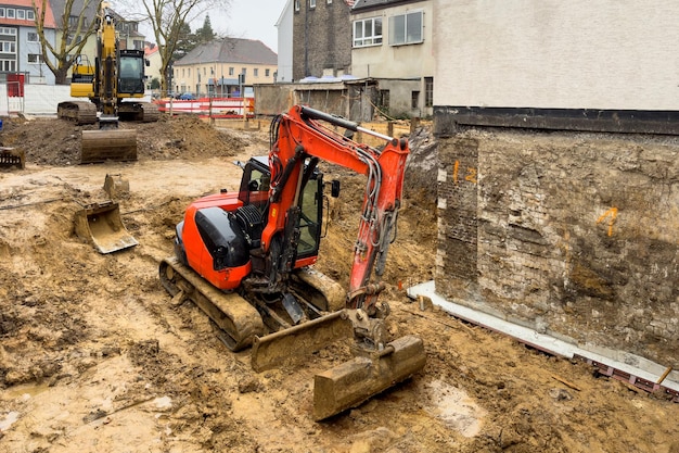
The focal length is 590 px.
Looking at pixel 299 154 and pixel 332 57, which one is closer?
pixel 299 154

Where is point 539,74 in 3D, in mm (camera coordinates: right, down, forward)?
(2952, -2240, 8695)

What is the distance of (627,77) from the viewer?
25.4ft

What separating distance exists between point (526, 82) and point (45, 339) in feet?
25.7

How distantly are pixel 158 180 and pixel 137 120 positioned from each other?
28.5ft

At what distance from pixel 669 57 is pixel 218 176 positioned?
1188 cm

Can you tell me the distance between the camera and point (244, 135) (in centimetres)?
2448

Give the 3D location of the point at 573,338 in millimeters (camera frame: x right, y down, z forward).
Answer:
(3444, 1646, 8688)

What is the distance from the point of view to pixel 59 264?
401 inches

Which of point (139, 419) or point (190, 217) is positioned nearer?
point (139, 419)

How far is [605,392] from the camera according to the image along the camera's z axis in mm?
7617

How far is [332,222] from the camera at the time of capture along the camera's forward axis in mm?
13508

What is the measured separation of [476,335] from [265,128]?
20402 mm

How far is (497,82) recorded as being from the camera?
9.25m

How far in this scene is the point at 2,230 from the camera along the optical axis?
10406 millimetres

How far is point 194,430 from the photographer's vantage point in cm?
623

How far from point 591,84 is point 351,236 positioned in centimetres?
650

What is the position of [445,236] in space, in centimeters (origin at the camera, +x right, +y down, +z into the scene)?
(186, 17, 1037)

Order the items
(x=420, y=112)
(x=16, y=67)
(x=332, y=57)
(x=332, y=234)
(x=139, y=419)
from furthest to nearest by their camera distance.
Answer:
1. (x=16, y=67)
2. (x=332, y=57)
3. (x=420, y=112)
4. (x=332, y=234)
5. (x=139, y=419)

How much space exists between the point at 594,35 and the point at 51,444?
8.21 metres

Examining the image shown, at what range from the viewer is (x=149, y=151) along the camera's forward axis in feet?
63.5

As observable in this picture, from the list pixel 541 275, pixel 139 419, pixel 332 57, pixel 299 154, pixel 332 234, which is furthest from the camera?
pixel 332 57

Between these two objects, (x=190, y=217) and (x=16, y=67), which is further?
(x=16, y=67)
